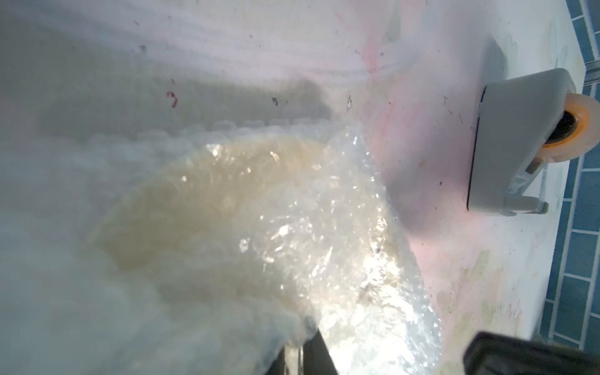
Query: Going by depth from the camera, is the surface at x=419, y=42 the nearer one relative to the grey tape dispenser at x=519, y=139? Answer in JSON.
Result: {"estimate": true}
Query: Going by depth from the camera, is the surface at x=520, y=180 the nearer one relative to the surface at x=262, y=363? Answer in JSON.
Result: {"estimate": false}
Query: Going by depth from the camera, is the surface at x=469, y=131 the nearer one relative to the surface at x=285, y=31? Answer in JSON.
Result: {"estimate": false}
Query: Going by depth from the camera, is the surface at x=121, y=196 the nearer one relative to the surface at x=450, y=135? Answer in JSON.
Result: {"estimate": true}
